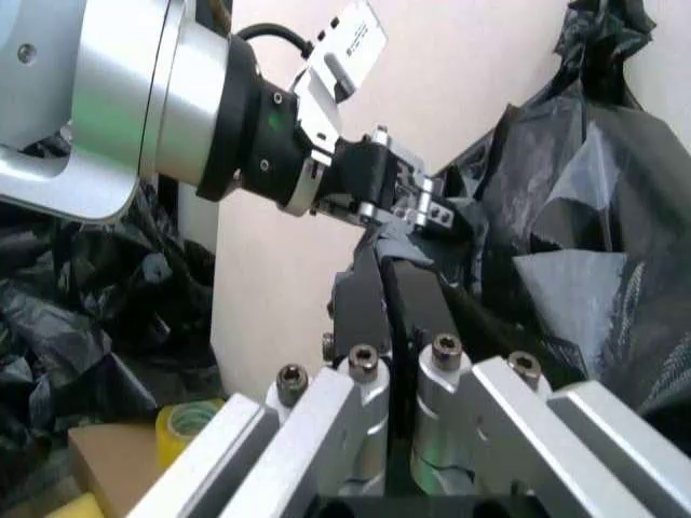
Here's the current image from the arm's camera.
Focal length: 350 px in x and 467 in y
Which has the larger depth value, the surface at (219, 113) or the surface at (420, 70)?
surface at (420, 70)
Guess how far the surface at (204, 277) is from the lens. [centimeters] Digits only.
81.1
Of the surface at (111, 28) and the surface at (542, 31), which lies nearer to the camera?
surface at (111, 28)
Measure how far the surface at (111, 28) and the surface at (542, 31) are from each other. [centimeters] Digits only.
41.2
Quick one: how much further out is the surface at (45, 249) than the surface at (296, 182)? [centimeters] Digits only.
55.9
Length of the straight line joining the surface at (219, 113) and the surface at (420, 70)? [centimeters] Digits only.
36.7
